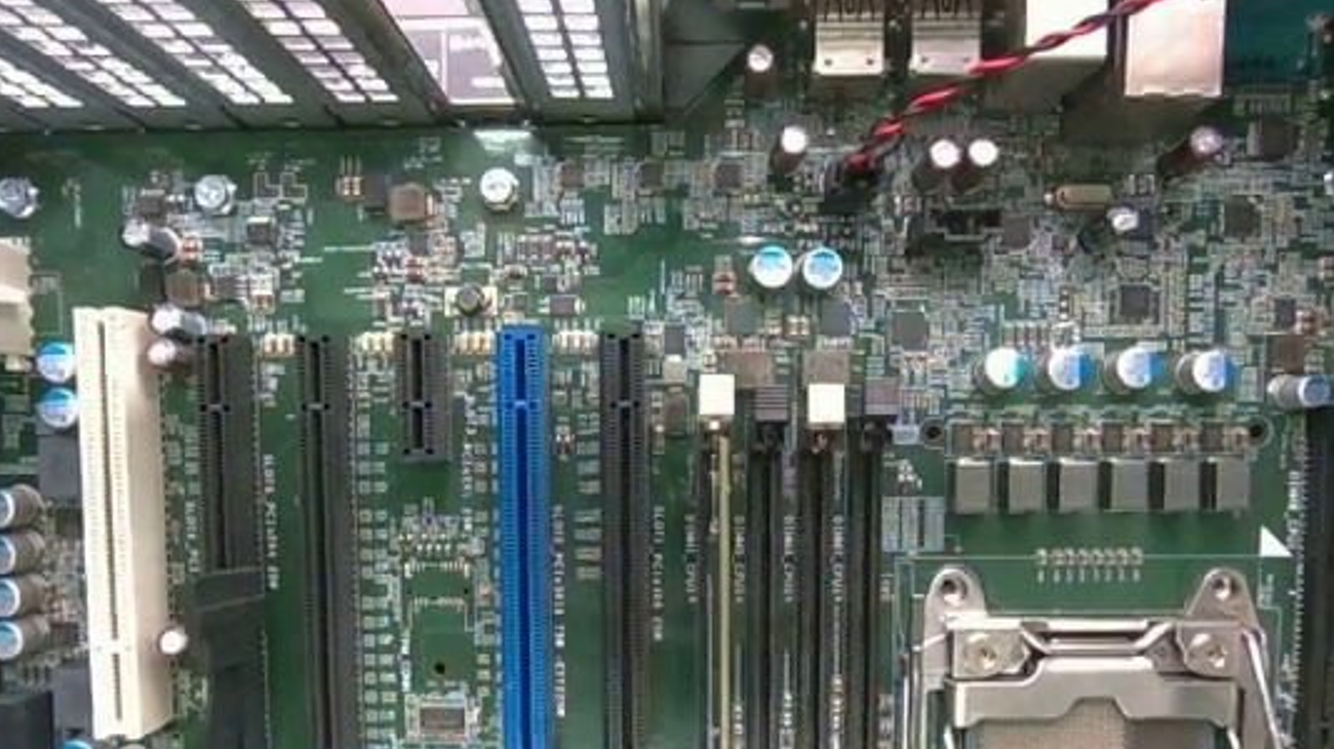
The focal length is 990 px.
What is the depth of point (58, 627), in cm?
20.9
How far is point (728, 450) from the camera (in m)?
0.196
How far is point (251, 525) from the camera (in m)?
0.203
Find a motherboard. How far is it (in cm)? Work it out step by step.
Position in the image: (505, 475)
Edges: (7, 583), (1302, 513)
Size in pixels = √((1302 - 7)² + (583 - 513)²) = 1297 px
Actual size ≈ 26.8 cm
Distance = focal length × actual size / size in pixels = 990 × 26.8 / 1297 = 20.5 cm
